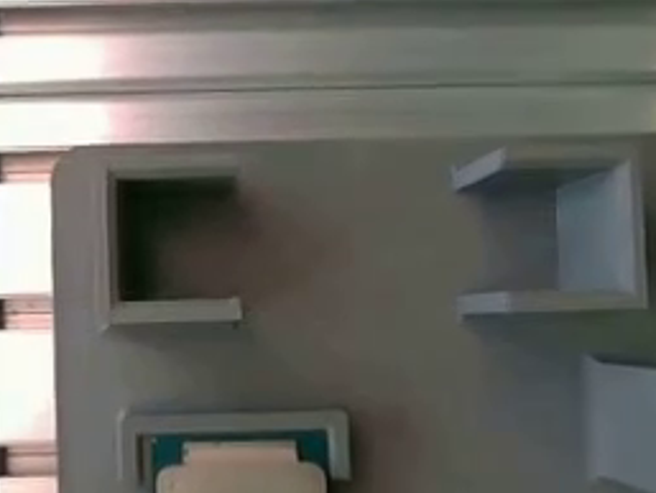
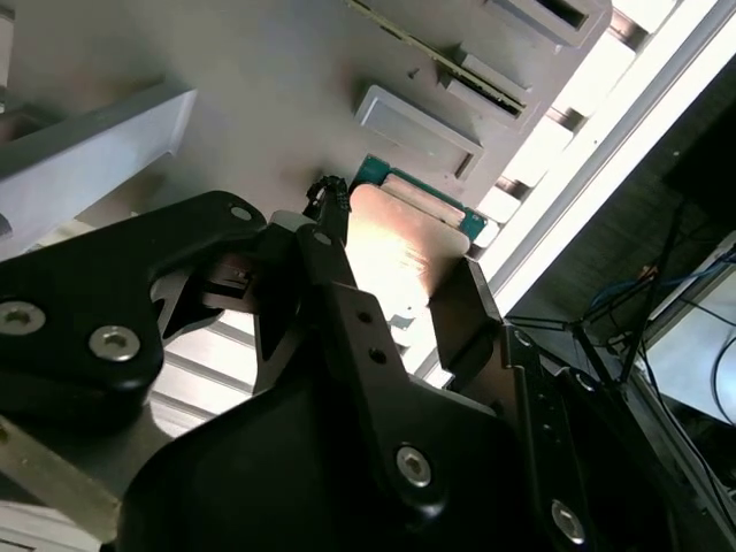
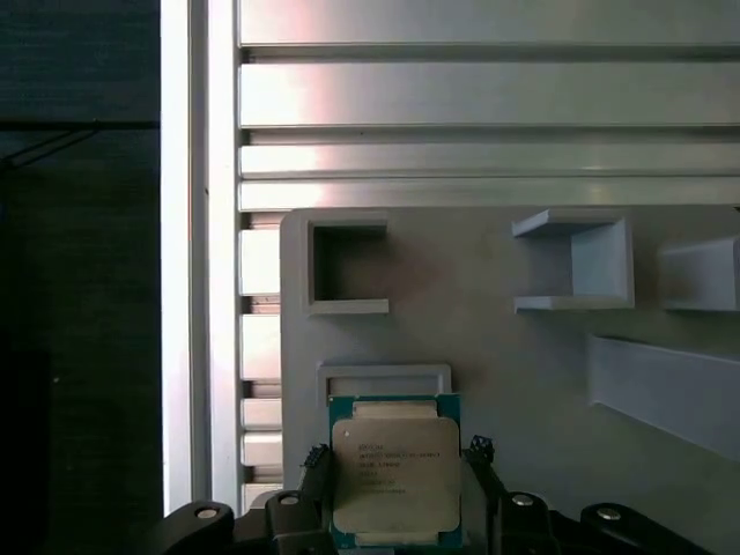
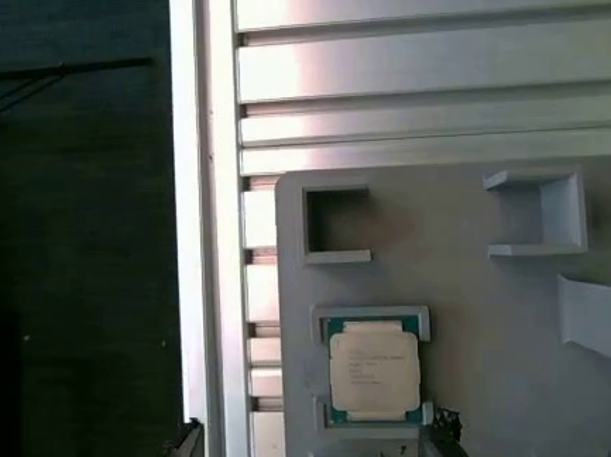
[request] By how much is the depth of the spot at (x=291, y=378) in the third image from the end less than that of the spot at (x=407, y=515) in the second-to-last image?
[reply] 7.1 cm
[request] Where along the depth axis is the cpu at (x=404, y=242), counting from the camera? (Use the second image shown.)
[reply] around 15.1 cm
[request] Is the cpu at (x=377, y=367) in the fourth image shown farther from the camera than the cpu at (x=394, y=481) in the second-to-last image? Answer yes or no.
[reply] yes
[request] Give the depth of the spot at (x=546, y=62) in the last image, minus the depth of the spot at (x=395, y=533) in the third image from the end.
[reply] 23.1 cm
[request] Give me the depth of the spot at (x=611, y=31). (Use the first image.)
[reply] around 29.4 cm
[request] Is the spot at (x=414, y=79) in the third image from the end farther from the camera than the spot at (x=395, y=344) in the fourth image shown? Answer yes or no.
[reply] no
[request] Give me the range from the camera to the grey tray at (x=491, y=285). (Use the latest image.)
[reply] around 28.7 cm
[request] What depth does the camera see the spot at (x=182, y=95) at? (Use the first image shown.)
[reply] around 27.6 cm
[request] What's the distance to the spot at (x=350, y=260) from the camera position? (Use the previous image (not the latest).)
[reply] around 21.0 cm
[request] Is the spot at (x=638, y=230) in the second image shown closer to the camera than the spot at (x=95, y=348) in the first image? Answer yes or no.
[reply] no
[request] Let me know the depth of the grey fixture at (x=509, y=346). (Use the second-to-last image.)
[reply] around 21.0 cm
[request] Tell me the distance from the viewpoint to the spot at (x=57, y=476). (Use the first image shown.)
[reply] around 26.4 cm
